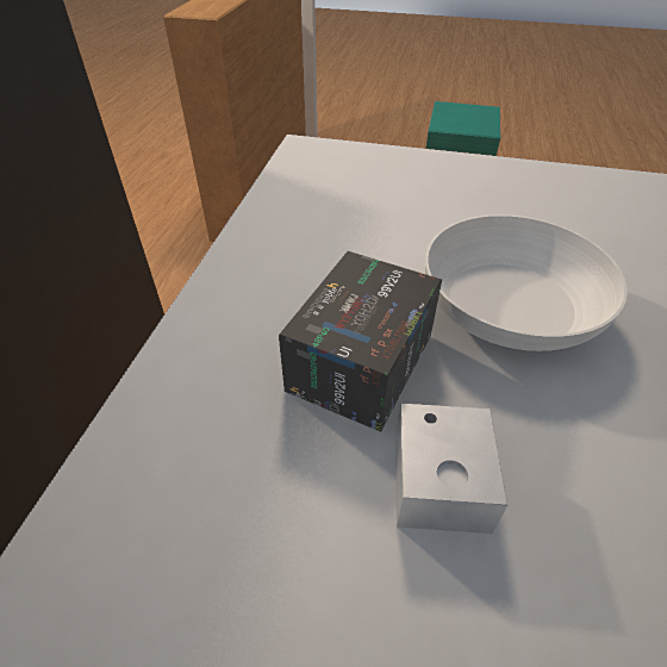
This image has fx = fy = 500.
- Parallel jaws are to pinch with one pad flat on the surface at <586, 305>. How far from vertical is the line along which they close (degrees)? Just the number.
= 39
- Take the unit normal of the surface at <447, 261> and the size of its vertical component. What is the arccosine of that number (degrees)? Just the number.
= 46
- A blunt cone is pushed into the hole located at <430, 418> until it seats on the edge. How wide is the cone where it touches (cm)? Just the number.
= 0.9
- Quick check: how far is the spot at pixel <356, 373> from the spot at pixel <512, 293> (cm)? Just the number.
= 22.0
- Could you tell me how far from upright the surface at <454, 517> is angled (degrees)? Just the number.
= 0
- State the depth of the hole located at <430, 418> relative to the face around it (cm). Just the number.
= 0.9
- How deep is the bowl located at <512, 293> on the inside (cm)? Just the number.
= 4.1
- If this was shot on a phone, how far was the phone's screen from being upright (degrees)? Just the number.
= 45
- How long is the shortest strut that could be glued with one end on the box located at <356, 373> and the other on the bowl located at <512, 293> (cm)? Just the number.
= 0.5
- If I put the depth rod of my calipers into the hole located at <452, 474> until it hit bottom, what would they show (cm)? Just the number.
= 0.4
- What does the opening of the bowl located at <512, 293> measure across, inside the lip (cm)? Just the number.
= 16.8
